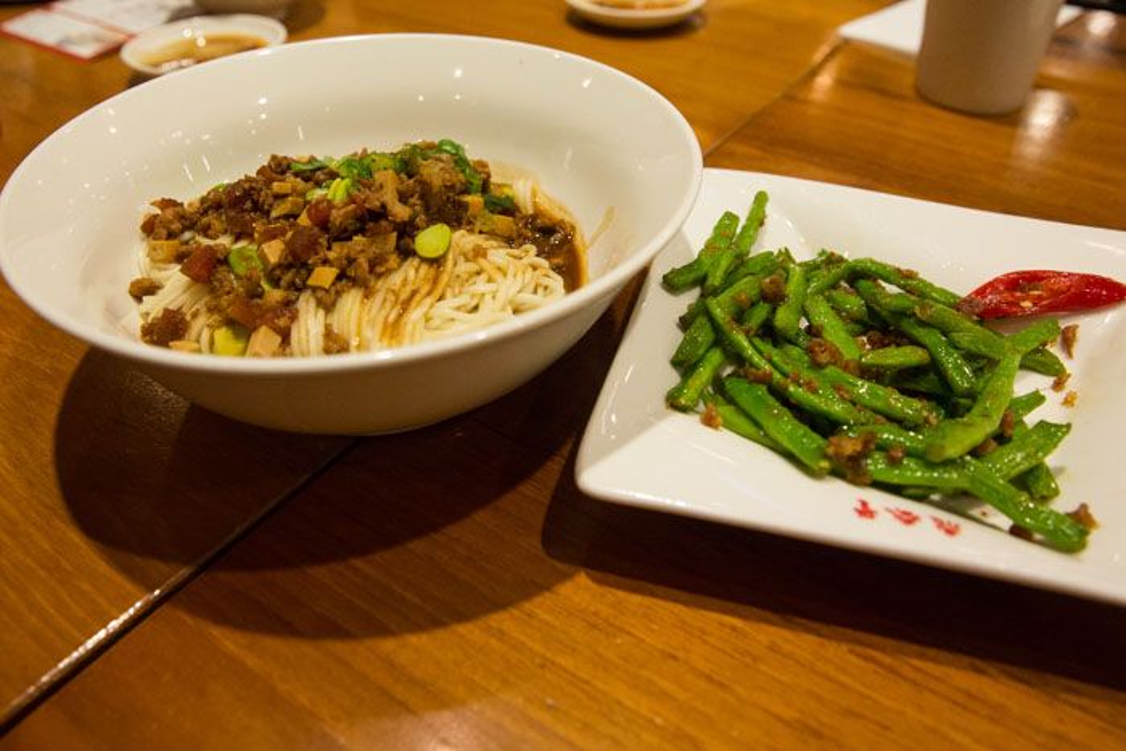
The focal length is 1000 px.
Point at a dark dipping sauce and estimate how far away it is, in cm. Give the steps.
Position in the image: (200, 50)
Endpoints: (142, 61), (263, 39)
Size in the image = sqrt((263 - 142)**2 + (61 - 39)**2) = 123 px
True size ~ 6.1 cm
Distance from the camera = focal length * true size / size in the image = 1000 * 6.1 / 123 = 49.6 cm
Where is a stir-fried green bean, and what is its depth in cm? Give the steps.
Position in the image: (869, 377)
Endpoints: (663, 277), (1088, 531)
Size in the image = sqrt((1088 - 663)**2 + (531 - 277)**2) = 495 px
True size ~ 13.2 cm
Distance from the camera = focal length * true size / size in the image = 1000 * 13.2 / 495 = 26.7 cm
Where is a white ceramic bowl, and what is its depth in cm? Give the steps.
Position in the image: (197, 32)
Endpoints: (119, 53), (279, 21)
Size in the image = sqrt((279 - 119)**2 + (53 - 21)**2) = 163 px
True size ~ 8.2 cm
Distance from the camera = focal length * true size / size in the image = 1000 * 8.2 / 163 = 50.3 cm
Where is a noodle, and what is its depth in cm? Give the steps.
Position in the image: (333, 251)
Endpoints: (131, 287), (578, 235)
Size in the image = sqrt((578 - 131)**2 + (287 - 235)**2) = 450 px
True size ~ 13.4 cm
Distance from the camera = focal length * true size / size in the image = 1000 * 13.4 / 450 = 29.8 cm
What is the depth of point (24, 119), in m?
0.441
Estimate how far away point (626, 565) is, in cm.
24.1
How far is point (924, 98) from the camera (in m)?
0.452
